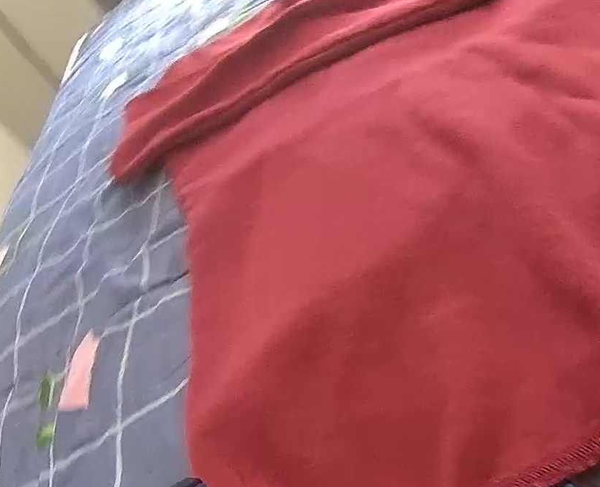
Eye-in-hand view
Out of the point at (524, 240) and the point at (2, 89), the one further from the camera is the point at (2, 89).
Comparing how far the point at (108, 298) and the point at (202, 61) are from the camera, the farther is the point at (202, 61).
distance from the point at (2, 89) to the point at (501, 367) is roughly 206.1 cm
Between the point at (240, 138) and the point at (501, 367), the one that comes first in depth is the point at (501, 367).
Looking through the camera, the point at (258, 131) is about 35.0 cm away.
